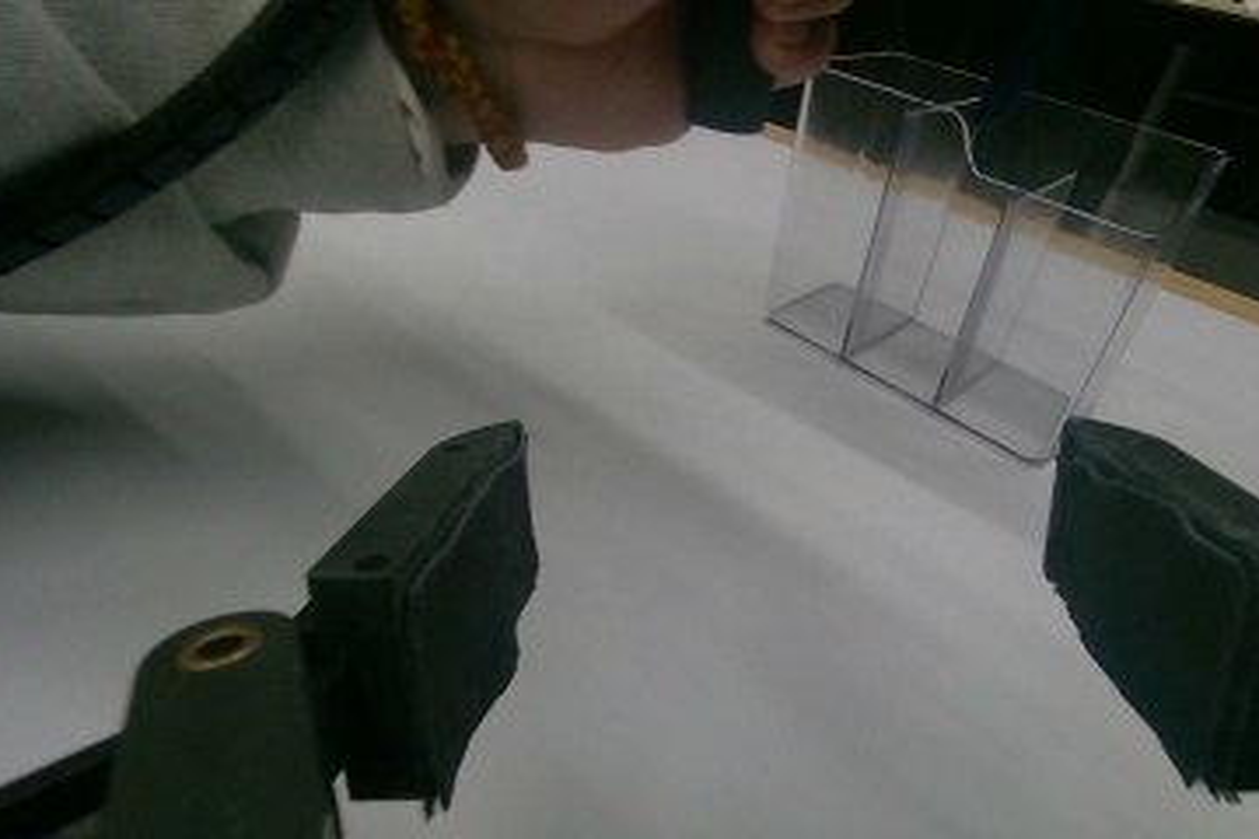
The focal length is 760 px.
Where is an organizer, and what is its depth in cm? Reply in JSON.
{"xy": [970, 249], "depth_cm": 24.4}
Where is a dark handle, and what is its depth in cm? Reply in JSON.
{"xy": [729, 85], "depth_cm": 18.9}
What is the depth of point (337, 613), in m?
0.063
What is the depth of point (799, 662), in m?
0.187
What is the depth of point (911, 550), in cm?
22.3
